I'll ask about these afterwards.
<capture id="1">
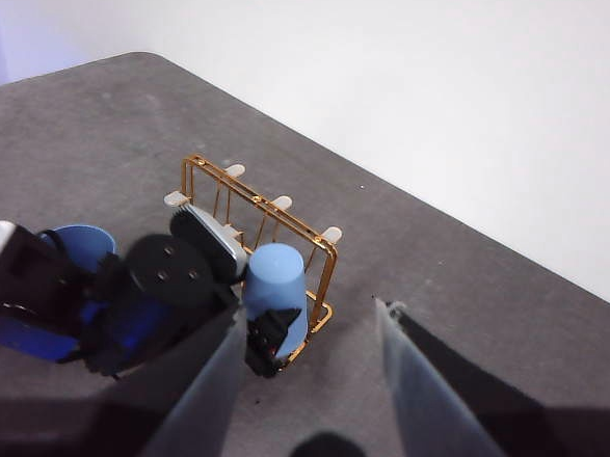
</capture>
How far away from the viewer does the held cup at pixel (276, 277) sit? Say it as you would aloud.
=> thirty-five centimetres
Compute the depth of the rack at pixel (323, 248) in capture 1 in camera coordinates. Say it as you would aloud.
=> fifty-one centimetres
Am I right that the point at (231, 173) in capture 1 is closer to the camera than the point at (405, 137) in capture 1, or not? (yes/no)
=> yes
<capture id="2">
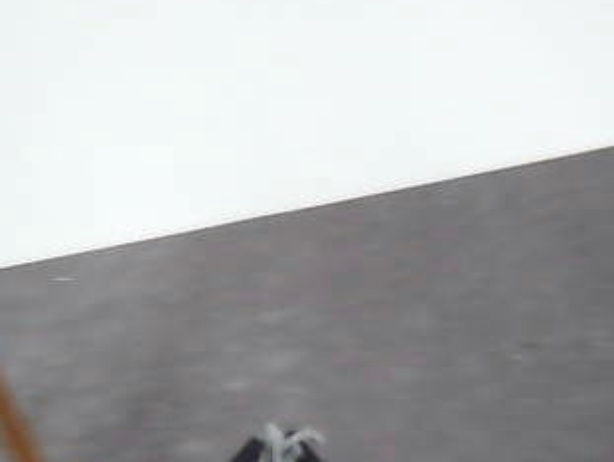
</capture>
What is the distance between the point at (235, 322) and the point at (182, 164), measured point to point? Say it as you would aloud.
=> twenty-one centimetres
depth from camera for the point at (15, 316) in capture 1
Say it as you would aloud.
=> thirty-two centimetres
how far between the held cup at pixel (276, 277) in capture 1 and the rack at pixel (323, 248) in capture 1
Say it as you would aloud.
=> sixteen centimetres
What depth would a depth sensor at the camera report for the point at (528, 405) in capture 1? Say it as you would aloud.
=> eight centimetres
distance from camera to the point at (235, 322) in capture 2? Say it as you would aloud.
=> sixty-four centimetres
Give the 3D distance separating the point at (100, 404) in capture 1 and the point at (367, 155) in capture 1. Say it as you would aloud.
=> eighty-nine centimetres
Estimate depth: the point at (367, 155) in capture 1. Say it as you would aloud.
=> ninety-two centimetres
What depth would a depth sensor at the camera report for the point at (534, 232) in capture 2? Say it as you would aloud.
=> sixty-seven centimetres
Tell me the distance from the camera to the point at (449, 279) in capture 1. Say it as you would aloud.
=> seventy-five centimetres
